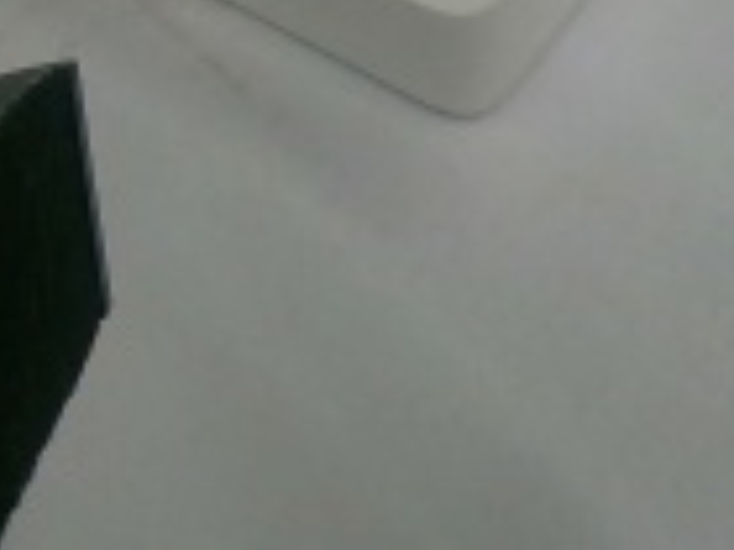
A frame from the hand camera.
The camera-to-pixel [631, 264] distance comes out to 0.194 meters.
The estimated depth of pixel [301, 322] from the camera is 0.195 meters.
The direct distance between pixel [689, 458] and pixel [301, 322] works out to 0.067 meters.
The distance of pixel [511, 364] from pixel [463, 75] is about 0.051 meters.
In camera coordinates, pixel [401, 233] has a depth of 0.201 meters.
